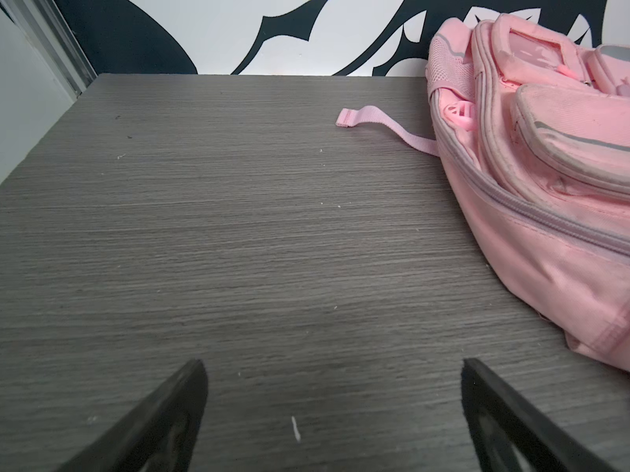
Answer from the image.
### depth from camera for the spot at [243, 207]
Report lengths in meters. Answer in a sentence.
The range from the camera to the spot at [243, 207] is 0.227 meters.

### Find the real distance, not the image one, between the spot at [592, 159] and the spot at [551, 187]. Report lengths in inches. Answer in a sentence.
The spot at [592, 159] and the spot at [551, 187] are 1.1 inches apart.

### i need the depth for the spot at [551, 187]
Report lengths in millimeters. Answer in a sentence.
In this image, the depth of the spot at [551, 187] is roughly 163 millimeters.

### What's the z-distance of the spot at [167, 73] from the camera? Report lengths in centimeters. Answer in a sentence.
Looking through the camera, the spot at [167, 73] is about 39.1 centimeters away.

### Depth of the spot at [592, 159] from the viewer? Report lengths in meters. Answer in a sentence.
From the viewpoint of this photo, the spot at [592, 159] is 0.156 meters away.

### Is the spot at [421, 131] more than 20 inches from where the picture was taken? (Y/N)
N

